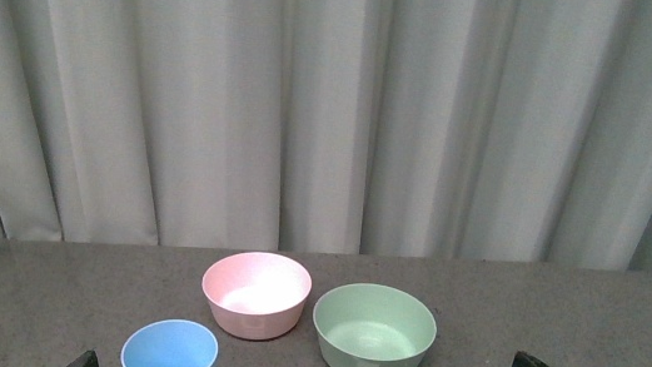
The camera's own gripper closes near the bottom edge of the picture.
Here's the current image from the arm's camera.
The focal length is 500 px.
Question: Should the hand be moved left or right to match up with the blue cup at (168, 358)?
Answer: left

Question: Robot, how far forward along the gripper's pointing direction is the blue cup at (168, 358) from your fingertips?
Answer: 25 centimeters

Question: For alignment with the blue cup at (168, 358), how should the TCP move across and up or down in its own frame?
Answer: left by 8 centimeters; down by 23 centimeters

